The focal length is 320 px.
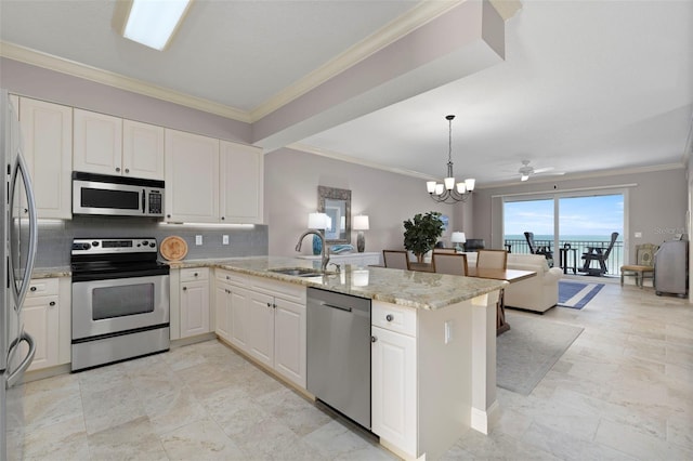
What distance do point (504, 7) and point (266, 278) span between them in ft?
8.20

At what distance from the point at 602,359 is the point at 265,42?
13.5 ft

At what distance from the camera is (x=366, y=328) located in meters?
1.80

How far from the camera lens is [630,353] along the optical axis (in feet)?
10.6

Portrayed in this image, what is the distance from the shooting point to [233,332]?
315 cm

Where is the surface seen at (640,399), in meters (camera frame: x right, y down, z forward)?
(2.13, 1.23, 2.33)

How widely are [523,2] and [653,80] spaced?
2.15 m

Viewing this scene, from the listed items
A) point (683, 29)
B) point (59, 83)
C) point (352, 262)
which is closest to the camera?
point (683, 29)

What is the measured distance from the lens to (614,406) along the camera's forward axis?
7.38ft

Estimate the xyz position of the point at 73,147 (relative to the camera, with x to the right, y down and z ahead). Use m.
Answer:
(-2.43, -0.74, 2.87)

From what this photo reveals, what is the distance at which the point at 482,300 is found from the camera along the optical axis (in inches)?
77.5

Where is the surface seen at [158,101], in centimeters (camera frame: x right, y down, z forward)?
(-194, -134, 333)

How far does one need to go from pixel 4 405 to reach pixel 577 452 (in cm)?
265

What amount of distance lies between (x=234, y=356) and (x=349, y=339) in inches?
69.0

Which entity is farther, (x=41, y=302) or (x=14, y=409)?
(x=41, y=302)

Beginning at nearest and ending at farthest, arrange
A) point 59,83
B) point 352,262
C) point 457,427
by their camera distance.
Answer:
point 457,427 → point 59,83 → point 352,262

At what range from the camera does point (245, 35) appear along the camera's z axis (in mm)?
2406

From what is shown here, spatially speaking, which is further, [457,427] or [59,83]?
[59,83]

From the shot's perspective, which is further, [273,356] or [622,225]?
[622,225]

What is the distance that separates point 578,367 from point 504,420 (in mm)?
1349

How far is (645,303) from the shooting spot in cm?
543

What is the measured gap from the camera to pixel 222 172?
377 cm

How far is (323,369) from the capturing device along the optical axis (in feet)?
6.86
